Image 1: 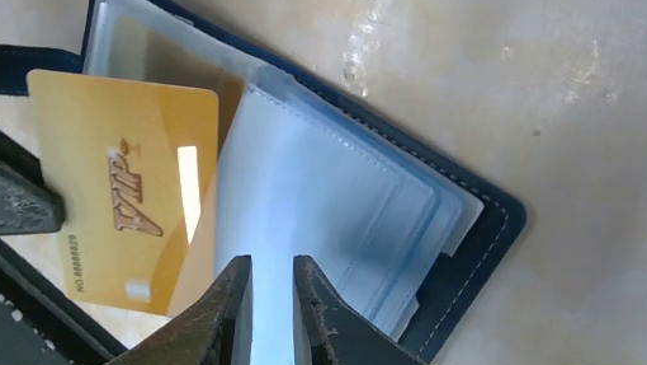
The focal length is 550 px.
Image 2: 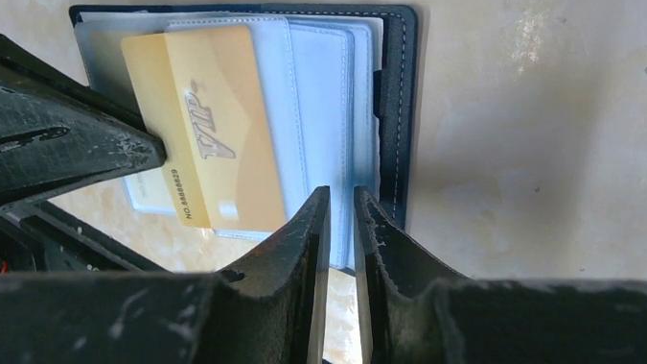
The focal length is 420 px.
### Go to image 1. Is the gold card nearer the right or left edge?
left

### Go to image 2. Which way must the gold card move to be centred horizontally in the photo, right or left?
right

